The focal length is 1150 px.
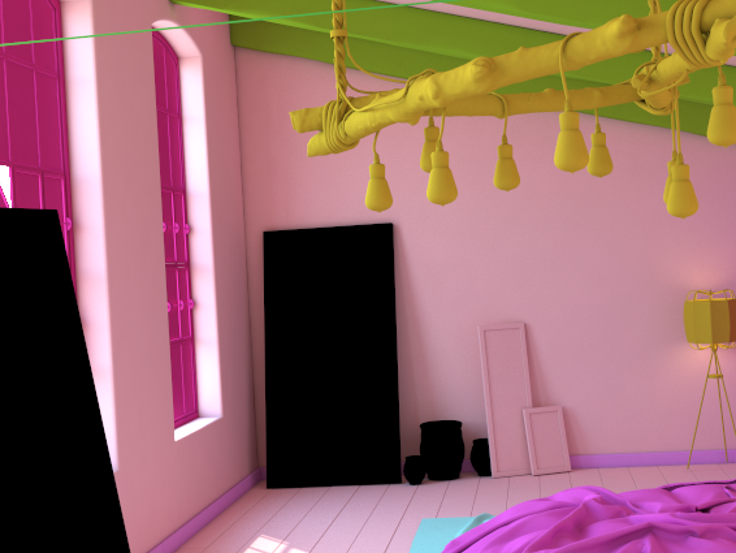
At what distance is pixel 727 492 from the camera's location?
6.71 meters

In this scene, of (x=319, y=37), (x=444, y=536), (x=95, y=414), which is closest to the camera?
(x=95, y=414)

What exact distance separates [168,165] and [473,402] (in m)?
3.32

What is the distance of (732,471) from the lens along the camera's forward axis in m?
9.32

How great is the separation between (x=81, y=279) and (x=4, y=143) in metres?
1.10

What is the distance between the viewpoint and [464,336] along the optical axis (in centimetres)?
1001

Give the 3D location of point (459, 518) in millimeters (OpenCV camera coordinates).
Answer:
(656, 1726, 8233)

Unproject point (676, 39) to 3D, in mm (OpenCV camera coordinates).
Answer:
(855, -655, 3159)

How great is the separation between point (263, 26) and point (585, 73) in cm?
330

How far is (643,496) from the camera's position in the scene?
264 inches

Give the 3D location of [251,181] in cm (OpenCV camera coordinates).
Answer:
(-103, -84, 1025)

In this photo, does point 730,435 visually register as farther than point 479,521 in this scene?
Yes

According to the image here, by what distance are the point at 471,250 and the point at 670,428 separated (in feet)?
7.48

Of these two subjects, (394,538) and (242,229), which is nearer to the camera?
(394,538)

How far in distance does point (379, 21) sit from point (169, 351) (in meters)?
2.75

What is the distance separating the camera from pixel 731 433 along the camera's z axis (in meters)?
9.70

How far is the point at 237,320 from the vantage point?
32.3 feet

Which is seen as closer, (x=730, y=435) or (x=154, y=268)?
(x=154, y=268)

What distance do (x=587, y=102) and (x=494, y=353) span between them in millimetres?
5558

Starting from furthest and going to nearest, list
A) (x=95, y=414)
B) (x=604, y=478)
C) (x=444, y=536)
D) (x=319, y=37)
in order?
(x=319, y=37), (x=604, y=478), (x=444, y=536), (x=95, y=414)

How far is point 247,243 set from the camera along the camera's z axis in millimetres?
10269

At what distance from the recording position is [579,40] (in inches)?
130

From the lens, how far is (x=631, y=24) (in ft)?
10.3
